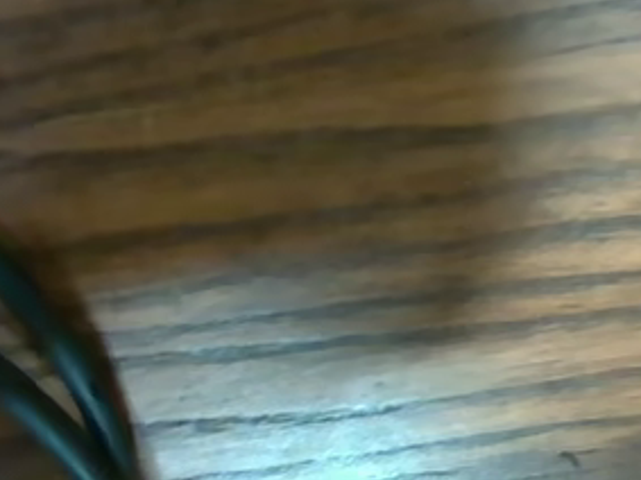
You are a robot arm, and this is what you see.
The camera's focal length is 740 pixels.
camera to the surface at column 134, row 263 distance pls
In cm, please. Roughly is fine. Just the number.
9
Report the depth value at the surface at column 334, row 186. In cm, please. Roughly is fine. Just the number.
9
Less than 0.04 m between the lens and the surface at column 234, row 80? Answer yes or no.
No
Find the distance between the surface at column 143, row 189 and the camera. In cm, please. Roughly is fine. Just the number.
9
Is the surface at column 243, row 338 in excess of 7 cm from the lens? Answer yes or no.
Yes
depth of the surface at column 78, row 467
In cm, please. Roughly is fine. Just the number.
9
